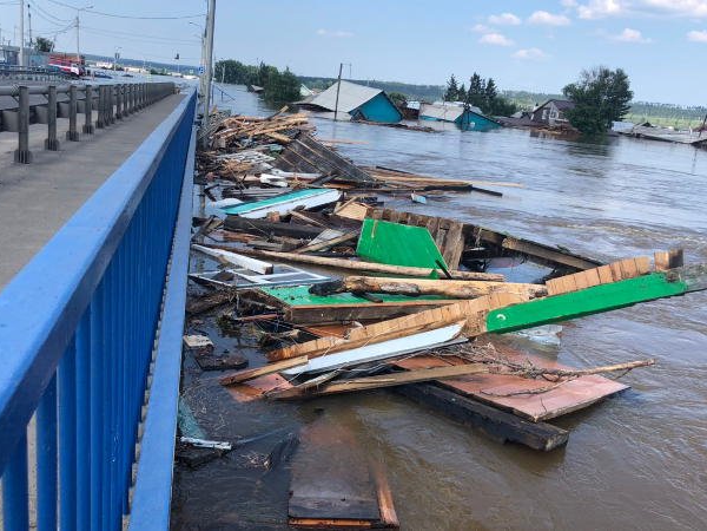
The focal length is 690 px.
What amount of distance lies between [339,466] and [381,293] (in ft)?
11.5

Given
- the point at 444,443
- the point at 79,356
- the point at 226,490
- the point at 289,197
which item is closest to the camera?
the point at 79,356

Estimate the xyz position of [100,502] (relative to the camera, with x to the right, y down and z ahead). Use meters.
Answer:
(-0.70, 0.65, 1.89)

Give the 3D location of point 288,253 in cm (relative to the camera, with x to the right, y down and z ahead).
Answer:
(-104, -20, 1098)

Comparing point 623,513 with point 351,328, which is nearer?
point 623,513

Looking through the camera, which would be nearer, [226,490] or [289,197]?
[226,490]

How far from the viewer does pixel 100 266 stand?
1657 millimetres

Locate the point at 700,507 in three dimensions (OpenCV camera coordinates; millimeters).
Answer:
(2651, 1850, 5293)

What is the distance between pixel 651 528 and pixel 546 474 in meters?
0.82

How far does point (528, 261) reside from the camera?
1128cm

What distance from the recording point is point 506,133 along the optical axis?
240ft

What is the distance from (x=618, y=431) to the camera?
249 inches

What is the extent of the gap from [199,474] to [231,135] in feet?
79.3

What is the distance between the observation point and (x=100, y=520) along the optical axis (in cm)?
192

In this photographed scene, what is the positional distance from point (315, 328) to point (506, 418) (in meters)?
2.50

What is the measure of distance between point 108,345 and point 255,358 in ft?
16.5

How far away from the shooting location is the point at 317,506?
4510 mm

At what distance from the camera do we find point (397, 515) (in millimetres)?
4702

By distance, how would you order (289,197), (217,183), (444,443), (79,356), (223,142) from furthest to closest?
(223,142), (217,183), (289,197), (444,443), (79,356)

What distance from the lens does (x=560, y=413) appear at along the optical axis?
6153 mm

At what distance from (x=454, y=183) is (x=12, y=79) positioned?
22.3 metres

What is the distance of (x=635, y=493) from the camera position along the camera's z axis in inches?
211
